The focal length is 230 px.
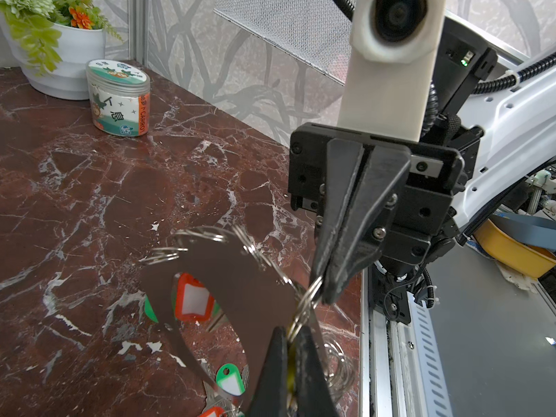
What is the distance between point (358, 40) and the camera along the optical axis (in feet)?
0.356

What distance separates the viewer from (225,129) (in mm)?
583

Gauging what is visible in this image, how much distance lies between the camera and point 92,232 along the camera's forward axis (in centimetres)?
28.8

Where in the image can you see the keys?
(290,362)

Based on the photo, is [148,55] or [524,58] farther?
[148,55]

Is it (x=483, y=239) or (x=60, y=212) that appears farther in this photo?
(x=483, y=239)

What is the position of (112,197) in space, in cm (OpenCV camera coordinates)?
(-22.2, -1.4, 33.1)

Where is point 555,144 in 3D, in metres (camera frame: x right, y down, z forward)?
(0.328, -0.071, 0.256)

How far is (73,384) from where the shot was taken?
7.77 inches

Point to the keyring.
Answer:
(308, 300)

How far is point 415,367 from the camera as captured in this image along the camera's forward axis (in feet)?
1.011

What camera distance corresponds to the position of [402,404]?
0.893 feet

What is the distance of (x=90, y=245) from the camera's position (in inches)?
10.91

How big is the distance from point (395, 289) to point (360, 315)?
0.089 metres

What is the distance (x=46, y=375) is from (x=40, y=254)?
114 mm

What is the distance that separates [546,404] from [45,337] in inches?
25.92

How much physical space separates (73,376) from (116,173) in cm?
24.8

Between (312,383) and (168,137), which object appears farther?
(168,137)

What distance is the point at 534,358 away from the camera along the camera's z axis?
406mm
